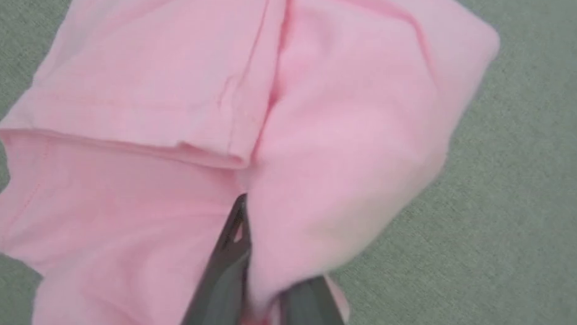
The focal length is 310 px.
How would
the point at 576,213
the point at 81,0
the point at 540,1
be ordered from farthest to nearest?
the point at 540,1 → the point at 576,213 → the point at 81,0

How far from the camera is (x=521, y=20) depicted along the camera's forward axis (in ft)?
0.781

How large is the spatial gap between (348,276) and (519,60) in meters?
0.199

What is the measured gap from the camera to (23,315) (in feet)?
0.477

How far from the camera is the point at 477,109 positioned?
207 mm

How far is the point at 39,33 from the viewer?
144 mm

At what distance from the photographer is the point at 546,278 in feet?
0.690

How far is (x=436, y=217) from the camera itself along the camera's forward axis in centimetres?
18.8

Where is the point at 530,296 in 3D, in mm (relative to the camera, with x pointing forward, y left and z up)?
(204, -156, -87)

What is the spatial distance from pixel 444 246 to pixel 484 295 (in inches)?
1.65

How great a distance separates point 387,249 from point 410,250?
1.5cm

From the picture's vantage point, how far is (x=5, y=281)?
0.472 ft

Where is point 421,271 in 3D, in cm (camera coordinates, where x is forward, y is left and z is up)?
(18.2, -7.7, -6.3)

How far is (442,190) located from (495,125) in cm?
6.3

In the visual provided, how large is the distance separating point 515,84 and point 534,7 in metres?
0.079

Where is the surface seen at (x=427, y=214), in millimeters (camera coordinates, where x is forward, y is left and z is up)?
(186, -81, -31)

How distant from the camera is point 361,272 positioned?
6.85 inches

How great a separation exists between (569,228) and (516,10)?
0.164 metres

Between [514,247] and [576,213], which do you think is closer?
[514,247]

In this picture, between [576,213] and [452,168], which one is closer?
[452,168]

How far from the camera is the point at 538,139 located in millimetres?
223

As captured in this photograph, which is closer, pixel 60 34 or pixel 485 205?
pixel 60 34

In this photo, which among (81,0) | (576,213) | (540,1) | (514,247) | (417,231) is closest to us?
(81,0)
